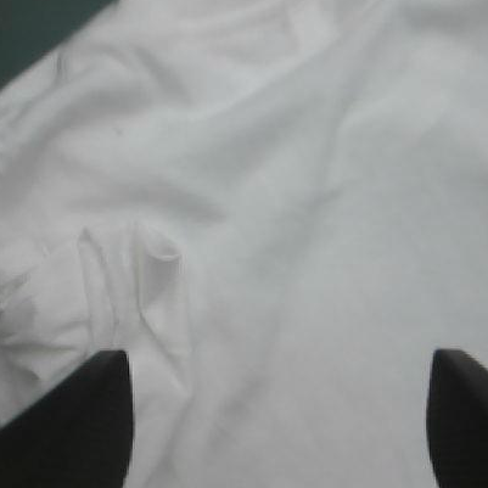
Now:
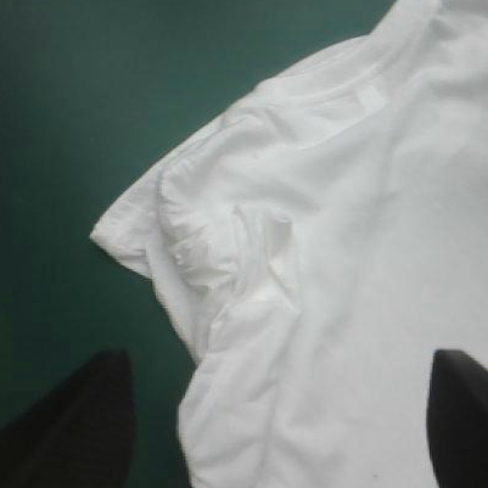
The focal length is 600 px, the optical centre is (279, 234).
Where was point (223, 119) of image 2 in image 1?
[62, 64]
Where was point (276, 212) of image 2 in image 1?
[154, 229]
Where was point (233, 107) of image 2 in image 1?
[79, 38]
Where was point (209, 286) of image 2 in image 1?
[40, 369]
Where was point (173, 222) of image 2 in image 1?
out of view
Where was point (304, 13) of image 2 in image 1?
out of view
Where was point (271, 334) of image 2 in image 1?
[147, 431]
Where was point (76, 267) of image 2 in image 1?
out of view
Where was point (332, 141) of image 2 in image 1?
[247, 104]
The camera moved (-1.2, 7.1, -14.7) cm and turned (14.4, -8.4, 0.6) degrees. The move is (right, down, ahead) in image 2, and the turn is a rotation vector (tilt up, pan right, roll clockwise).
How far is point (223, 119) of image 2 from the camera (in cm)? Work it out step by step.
Same point in image 1: (62, 64)
Lens distortion: small
Without the rotation = (62, 64) rotated by (-14.4, 8.4, -0.6) degrees = (163, 225)
Shift in y = 225 - 119 = 106 px
Pixels from centre = 225 - 234 = -9 px
Depth = (focal length · move down - pixels from centre · move ahead) / shift = (600 · 7.1 - (-9) · (-14.7)) / 106 = (4260 - 132.3) / 106 = 4127.7 / 106 = 38.9 cm
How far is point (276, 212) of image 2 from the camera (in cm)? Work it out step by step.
Same point in image 1: (154, 229)
Lens distortion: small
Without the rotation = (154, 229) rotated by (-14.4, 8.4, -0.6) degrees = (243, 382)
Shift in y = 382 - 212 = 170 px
Pixels from centre = 382 - 234 = 148 px
Depth = (focal length · move down - pixels from centre · move ahead) / shift = (600 · 7.1 - 148 · (-14.7)) / 170 = (4260 - (-2175.6)) / 170 = 6435.6 / 170 = 37.9 cm
